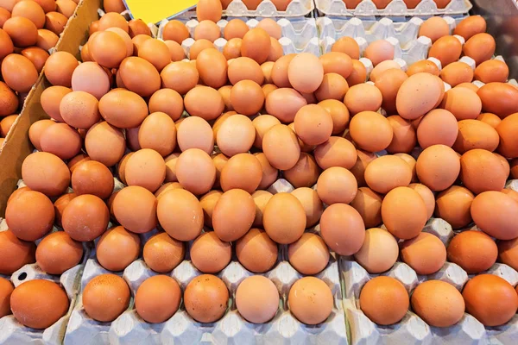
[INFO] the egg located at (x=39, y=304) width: 5.1 cm.
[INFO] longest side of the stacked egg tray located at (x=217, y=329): 27.8 cm.
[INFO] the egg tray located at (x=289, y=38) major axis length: 25.1 cm.
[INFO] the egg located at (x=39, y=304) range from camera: 52.0 cm.
